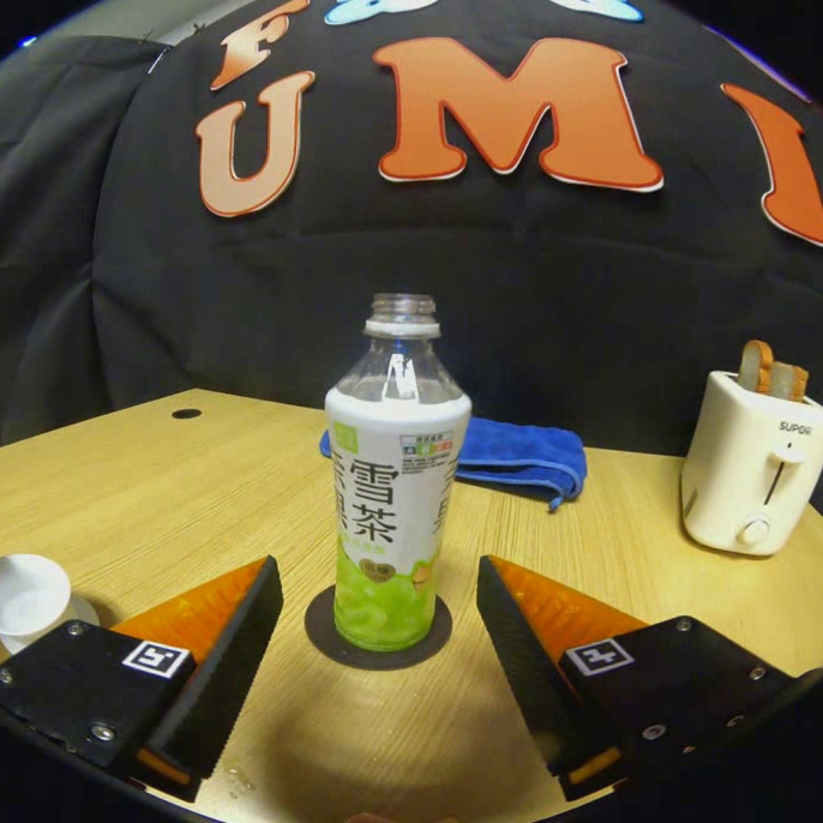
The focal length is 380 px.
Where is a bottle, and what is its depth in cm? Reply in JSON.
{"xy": [396, 404], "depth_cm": 12.7}
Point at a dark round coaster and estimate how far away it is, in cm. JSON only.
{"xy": [337, 647], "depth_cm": 17.8}
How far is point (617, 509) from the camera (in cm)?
31.4
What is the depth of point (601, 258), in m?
0.335
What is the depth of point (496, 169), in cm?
34.4
